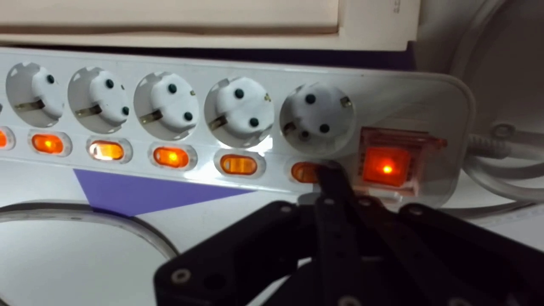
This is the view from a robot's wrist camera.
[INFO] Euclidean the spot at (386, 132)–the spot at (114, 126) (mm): 162
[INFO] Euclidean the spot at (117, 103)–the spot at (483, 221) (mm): 243
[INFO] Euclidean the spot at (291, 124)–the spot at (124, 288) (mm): 222
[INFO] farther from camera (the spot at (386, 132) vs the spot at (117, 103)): spot at (117, 103)
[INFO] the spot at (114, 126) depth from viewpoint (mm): 195
